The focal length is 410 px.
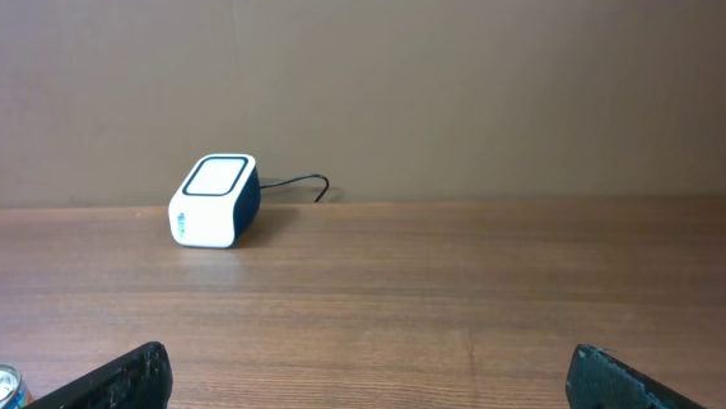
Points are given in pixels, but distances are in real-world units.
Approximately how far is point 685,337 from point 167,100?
68.0 cm

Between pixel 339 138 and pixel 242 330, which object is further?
pixel 339 138

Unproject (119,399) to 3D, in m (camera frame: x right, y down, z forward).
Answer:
(-0.045, 0.036, 0.076)

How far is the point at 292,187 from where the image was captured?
656 mm

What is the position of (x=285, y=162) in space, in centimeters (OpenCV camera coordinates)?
(-11.8, -6.4, 63.8)

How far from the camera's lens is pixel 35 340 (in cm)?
38.8

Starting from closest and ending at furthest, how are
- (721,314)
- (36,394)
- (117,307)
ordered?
1. (36,394)
2. (721,314)
3. (117,307)

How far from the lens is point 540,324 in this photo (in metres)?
0.370

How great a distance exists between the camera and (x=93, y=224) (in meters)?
0.618

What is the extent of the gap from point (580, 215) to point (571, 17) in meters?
0.259

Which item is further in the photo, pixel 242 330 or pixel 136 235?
pixel 136 235

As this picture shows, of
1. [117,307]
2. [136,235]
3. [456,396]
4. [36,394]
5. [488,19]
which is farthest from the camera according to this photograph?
[136,235]

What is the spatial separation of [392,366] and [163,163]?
0.507 metres

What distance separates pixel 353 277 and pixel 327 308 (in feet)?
0.190

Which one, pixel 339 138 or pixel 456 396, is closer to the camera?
pixel 456 396

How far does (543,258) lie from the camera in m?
0.470

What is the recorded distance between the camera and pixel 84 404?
2.65 inches

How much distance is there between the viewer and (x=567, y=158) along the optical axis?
0.600 m

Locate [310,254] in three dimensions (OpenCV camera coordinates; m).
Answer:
(-0.065, 0.061, 0.507)

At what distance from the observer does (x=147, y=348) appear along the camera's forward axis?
0.087 m

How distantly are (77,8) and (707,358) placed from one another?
811mm

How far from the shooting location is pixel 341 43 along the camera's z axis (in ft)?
1.833

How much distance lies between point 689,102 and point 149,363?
698 millimetres
